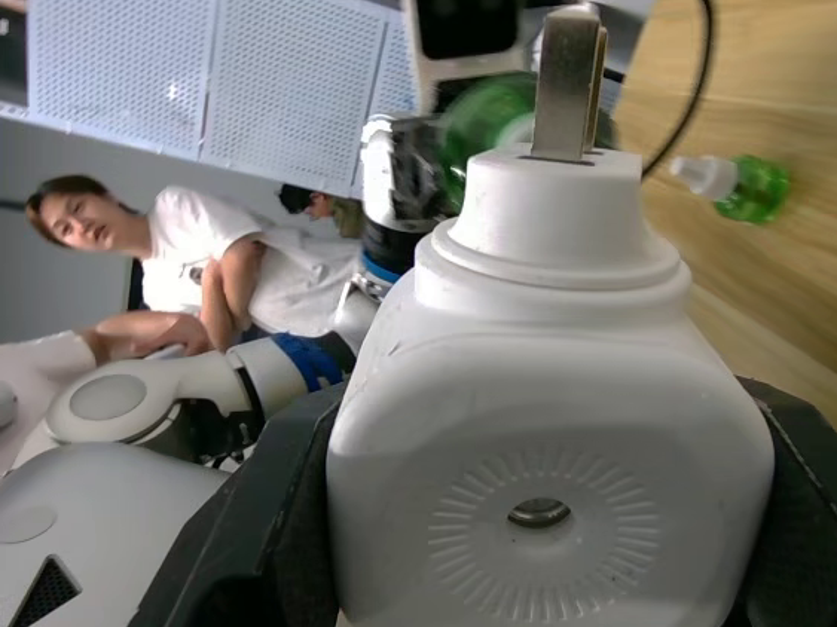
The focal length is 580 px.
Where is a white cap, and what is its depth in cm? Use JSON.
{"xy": [711, 177], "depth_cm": 37.8}
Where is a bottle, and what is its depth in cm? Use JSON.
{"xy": [748, 187], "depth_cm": 39.1}
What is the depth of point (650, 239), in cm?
7.3
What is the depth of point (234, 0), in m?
1.21
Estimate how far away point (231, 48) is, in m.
1.25
